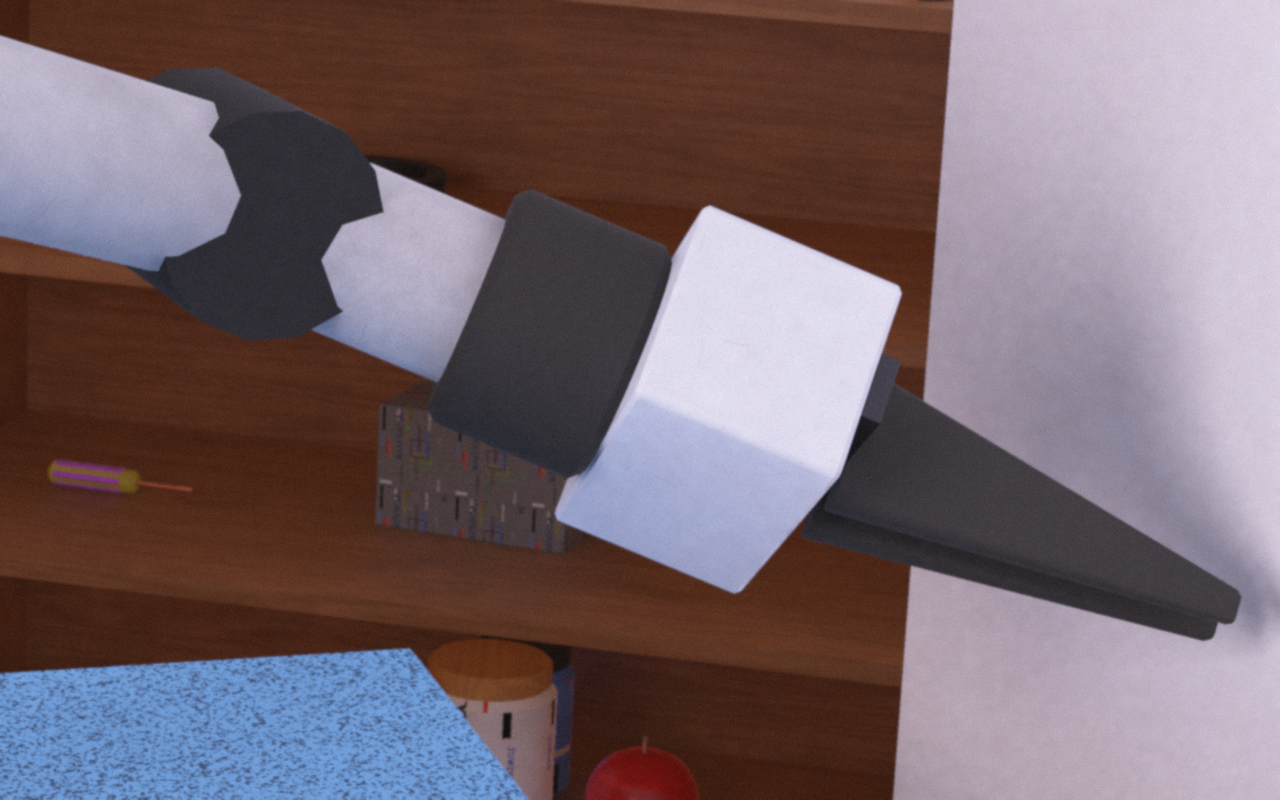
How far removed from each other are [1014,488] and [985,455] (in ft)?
0.04

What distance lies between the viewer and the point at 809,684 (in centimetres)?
224.1

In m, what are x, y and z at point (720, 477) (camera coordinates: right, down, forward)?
(0.021, 0.020, 0.883)

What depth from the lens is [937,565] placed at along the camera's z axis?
92.1 centimetres

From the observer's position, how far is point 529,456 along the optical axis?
35.45 inches

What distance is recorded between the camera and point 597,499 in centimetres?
92.1

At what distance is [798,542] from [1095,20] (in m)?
1.10

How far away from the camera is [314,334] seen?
7.409 feet

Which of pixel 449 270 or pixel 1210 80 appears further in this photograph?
pixel 1210 80

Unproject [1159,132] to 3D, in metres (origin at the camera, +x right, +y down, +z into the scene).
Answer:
(0.155, -0.080, 1.001)

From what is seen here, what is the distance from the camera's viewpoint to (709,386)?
860 millimetres

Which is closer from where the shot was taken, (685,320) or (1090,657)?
(685,320)

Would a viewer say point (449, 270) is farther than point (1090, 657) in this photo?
No

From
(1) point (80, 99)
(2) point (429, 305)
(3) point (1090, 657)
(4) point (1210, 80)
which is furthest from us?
(3) point (1090, 657)

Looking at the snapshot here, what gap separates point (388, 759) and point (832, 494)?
19.7cm

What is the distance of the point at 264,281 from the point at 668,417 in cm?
11.2

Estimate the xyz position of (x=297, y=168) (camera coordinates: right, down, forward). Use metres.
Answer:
(-0.089, -0.060, 0.872)

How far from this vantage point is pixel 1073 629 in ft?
3.50

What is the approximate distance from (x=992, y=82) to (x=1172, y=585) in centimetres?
25.2

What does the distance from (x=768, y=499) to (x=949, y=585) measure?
0.938 ft

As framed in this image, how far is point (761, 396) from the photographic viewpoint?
863 mm

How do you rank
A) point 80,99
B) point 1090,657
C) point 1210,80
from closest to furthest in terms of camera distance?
point 80,99, point 1210,80, point 1090,657

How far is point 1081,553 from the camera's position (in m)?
0.91
